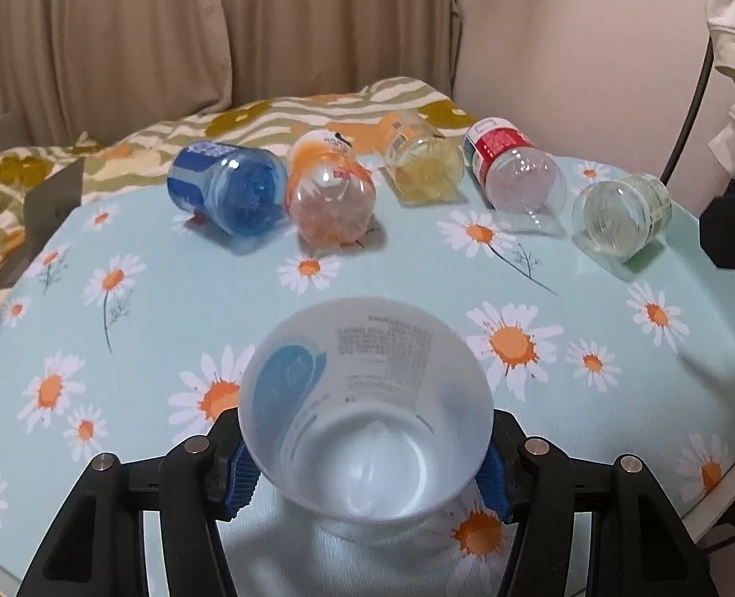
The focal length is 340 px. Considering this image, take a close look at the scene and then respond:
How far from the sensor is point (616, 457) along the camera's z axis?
121 mm

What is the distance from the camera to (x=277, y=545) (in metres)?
0.104

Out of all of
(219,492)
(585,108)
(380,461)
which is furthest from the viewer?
(585,108)

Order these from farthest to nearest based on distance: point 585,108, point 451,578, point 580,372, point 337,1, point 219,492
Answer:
point 337,1 > point 585,108 > point 580,372 > point 451,578 > point 219,492

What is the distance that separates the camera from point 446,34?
1.098 m

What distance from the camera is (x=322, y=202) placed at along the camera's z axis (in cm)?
20.0

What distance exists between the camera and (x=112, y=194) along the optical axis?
0.711 metres

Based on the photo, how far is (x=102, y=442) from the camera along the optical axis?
126 millimetres

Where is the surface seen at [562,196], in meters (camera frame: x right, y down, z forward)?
(0.160, -0.083, 0.240)

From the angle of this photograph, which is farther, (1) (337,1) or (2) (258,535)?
(1) (337,1)

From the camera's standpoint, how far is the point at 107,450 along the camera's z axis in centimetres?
12.3

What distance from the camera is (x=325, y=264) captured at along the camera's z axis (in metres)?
0.219

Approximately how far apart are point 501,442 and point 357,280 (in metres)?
0.145

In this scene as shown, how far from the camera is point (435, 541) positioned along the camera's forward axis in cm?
10.6

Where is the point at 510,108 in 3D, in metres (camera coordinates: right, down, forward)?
(0.488, -0.647, 0.968)

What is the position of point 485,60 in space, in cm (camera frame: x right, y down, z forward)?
(44.1, -89.0, 100.1)

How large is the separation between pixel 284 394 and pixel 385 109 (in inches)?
45.36

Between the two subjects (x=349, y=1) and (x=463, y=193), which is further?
(x=349, y=1)

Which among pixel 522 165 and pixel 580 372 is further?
pixel 522 165

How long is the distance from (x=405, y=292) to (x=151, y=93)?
4.949ft

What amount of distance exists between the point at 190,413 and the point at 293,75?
1487 mm

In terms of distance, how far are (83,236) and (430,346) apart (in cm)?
35.4

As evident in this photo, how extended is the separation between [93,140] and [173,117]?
0.498 m
